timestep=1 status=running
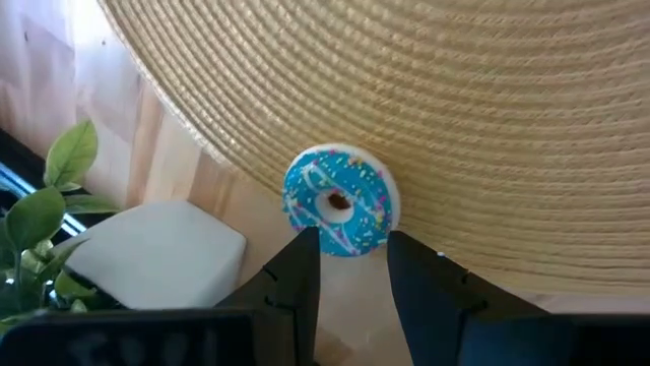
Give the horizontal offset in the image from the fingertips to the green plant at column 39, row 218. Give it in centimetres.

11.9 left

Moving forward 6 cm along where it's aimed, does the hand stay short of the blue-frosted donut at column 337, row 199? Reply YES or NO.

NO

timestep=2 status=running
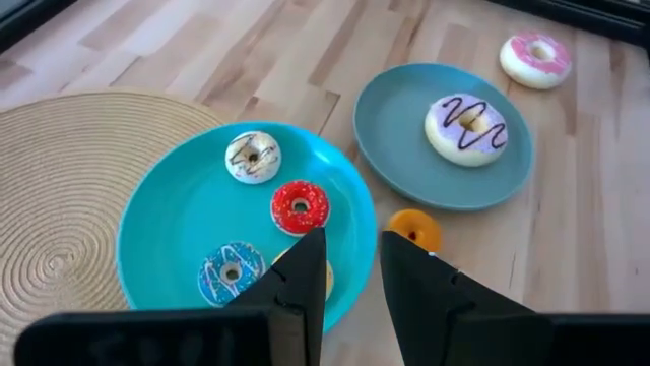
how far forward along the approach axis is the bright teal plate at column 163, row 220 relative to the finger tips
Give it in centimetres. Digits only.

14.8

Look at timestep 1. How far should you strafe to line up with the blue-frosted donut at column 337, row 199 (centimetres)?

0.6 left

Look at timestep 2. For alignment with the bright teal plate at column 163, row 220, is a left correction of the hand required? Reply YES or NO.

YES

